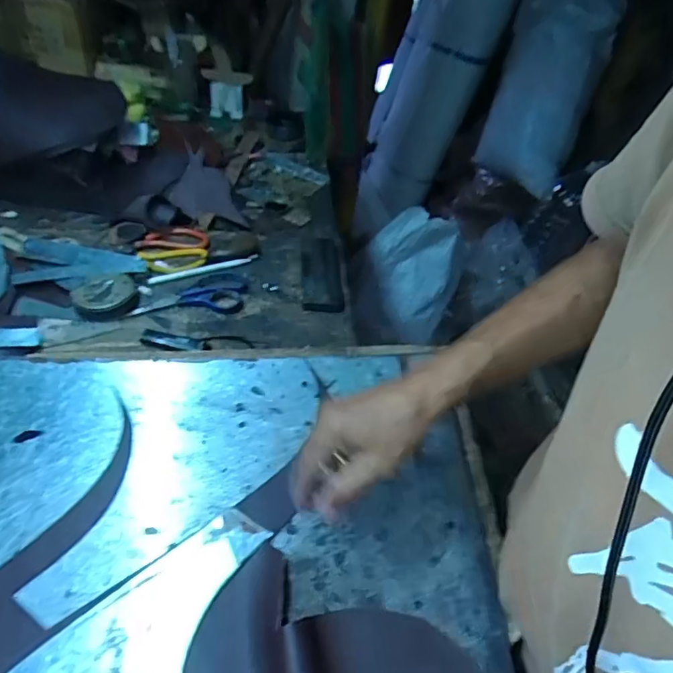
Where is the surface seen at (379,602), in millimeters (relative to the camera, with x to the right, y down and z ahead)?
(36, 228, 442)

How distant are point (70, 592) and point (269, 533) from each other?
168 mm

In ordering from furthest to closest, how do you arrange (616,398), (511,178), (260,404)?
(511,178), (260,404), (616,398)

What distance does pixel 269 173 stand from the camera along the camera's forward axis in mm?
956

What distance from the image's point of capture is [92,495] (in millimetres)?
487

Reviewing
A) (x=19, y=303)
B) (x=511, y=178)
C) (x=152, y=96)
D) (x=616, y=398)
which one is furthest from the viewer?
(x=511, y=178)

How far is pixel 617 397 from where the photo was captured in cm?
28.1

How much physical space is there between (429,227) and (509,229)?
60.7 centimetres

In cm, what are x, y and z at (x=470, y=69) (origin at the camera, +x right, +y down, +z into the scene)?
(47.3, -93.9, 182.0)

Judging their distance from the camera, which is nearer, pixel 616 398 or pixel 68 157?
pixel 616 398

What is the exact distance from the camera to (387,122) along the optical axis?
2161 mm

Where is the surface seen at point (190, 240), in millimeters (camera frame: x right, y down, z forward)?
(-219, -143, 777)

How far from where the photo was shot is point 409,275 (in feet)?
4.29

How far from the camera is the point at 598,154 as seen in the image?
1.64 m

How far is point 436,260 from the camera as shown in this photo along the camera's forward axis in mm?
1298

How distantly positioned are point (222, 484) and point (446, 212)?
165.1 centimetres

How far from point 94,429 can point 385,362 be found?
319mm

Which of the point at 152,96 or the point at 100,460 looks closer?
the point at 100,460

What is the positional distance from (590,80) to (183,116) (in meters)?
1.42

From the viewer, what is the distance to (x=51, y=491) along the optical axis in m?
0.49

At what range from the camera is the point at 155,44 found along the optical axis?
3.376ft

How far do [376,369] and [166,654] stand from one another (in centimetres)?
33.6

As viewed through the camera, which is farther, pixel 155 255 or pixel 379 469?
pixel 155 255
